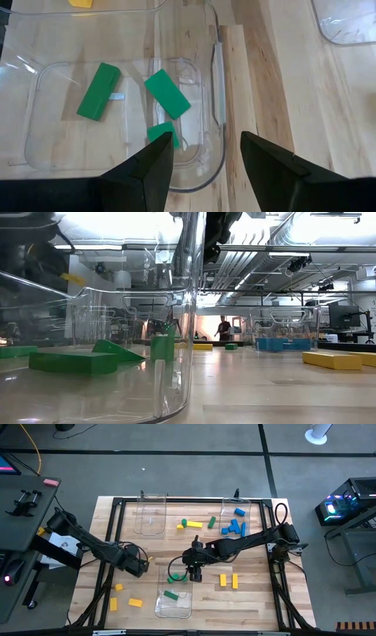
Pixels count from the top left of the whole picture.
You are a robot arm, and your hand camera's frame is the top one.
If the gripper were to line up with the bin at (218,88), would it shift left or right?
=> The bin at (218,88)? right.
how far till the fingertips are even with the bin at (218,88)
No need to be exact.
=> It's 16 centimetres.
